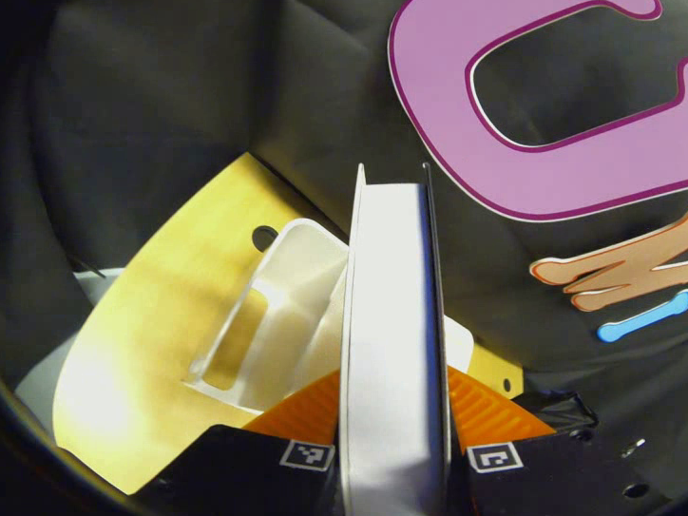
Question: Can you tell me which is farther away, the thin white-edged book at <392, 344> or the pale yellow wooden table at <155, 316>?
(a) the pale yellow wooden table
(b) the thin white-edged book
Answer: a

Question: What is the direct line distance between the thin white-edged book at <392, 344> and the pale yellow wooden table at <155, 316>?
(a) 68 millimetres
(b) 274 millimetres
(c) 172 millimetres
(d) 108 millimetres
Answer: b

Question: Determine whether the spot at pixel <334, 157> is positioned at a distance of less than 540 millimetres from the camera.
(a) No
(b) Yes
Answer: b

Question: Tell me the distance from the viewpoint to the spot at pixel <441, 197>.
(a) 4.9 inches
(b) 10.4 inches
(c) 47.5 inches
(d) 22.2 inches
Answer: b

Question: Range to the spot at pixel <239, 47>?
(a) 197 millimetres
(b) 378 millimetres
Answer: a

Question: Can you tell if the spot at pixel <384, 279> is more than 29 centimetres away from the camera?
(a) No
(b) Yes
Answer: a

